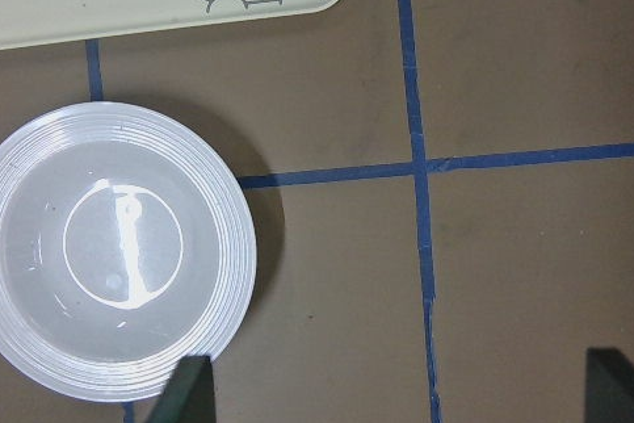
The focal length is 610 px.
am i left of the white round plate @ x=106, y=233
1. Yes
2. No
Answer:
2
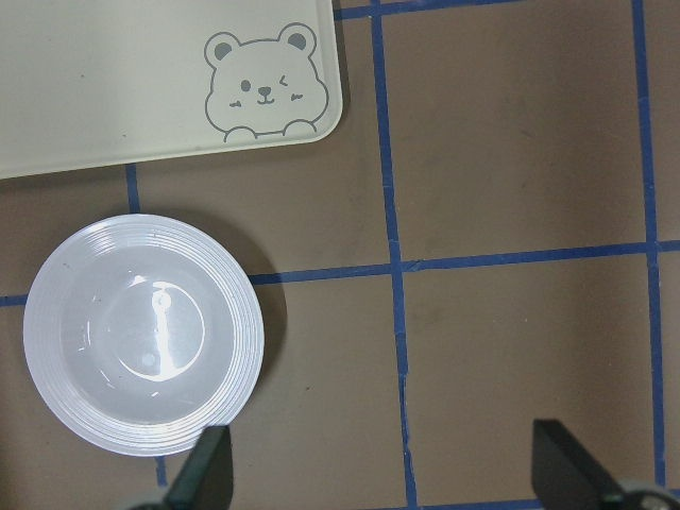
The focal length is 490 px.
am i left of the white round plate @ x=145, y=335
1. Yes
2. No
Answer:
2
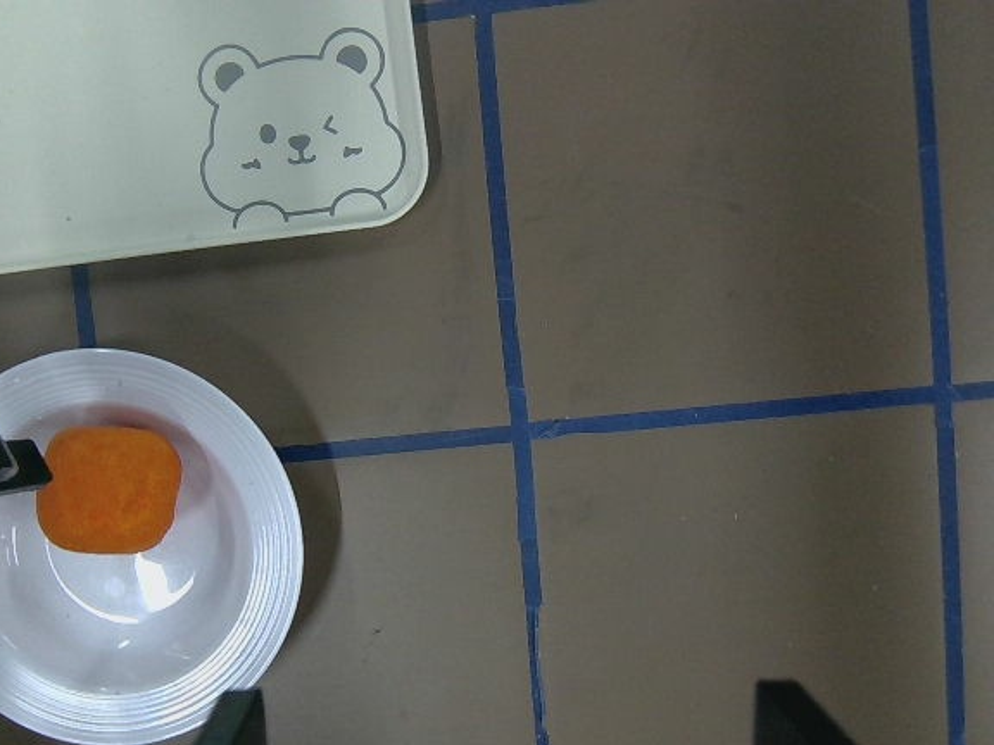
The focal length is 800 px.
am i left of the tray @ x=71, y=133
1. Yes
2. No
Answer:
2
